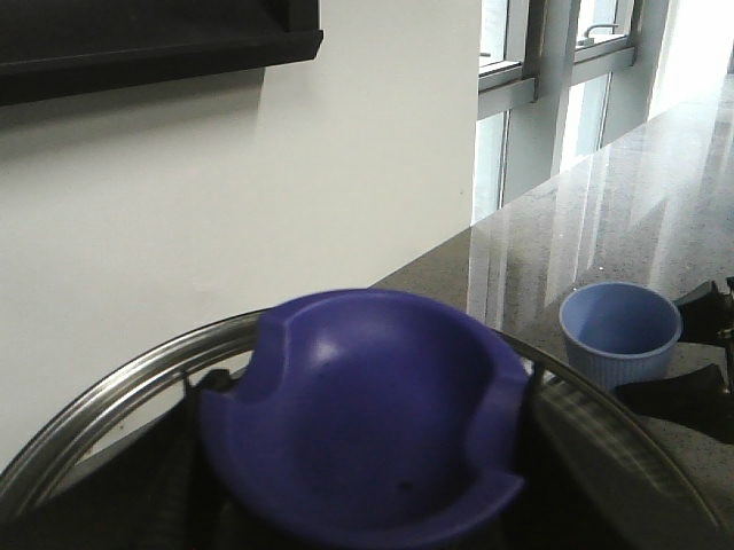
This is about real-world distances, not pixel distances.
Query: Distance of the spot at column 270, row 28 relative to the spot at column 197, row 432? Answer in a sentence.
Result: distance from the spot at column 197, row 432 to the spot at column 270, row 28 is roughly 41.3 cm
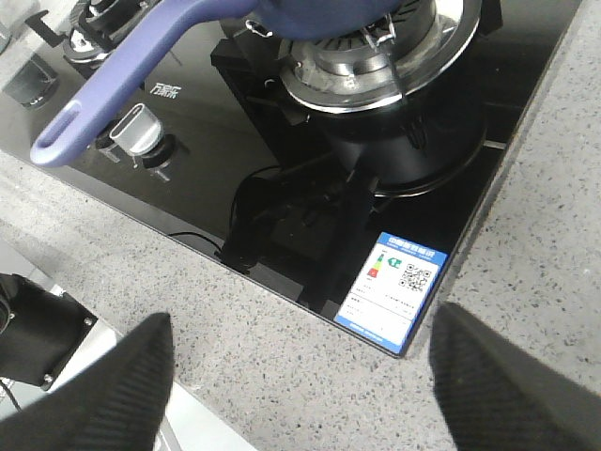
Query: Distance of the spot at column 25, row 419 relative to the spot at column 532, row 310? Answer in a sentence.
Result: distance from the spot at column 532, row 310 to the spot at column 25, row 419 is roughly 24.8 cm
